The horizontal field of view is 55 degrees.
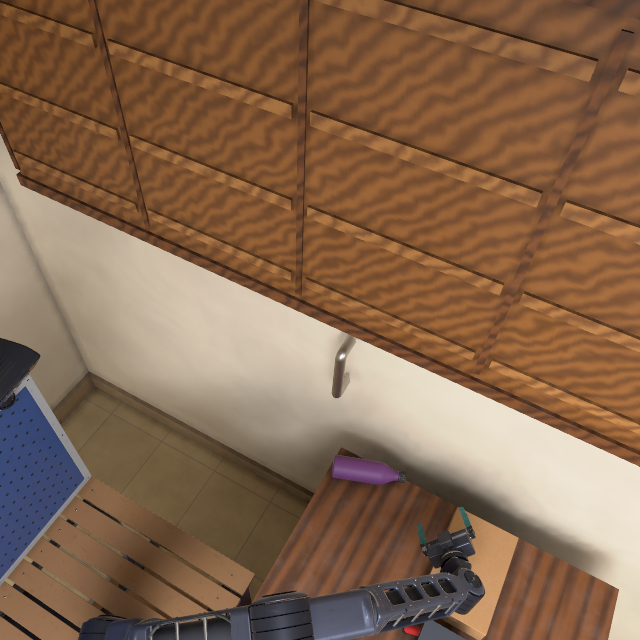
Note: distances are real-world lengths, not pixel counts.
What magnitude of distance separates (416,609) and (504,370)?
0.538 meters

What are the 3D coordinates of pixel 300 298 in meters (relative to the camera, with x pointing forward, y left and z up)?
(1.569, 0.050, 0.055)

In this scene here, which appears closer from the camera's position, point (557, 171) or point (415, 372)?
point (557, 171)

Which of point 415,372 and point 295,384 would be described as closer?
point 415,372

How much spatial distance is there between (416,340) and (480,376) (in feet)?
0.559

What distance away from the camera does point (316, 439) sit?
2.276 m

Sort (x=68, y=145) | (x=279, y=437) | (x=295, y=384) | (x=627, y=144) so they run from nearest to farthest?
(x=627, y=144), (x=68, y=145), (x=295, y=384), (x=279, y=437)

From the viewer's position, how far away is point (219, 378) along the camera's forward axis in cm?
231.9

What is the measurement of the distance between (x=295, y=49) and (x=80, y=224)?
122.2cm

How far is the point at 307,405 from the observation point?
6.956ft

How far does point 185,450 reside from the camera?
286.3 centimetres

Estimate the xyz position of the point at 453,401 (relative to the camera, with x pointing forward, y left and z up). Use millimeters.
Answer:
(1678, -367, -224)

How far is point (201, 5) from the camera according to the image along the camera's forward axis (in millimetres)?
1089

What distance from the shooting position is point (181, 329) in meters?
2.187

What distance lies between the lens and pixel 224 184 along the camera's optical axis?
4.598ft

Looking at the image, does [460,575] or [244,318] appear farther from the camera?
[244,318]

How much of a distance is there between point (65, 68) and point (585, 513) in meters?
1.784

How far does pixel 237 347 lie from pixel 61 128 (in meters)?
0.865

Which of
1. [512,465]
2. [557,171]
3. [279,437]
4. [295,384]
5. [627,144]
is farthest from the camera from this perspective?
[279,437]

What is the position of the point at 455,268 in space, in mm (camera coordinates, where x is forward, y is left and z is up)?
(1221, -271, 103)

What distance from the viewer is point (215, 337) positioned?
2102 mm

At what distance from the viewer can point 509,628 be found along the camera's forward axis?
63.15 inches

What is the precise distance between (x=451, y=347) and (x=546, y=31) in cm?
72.3
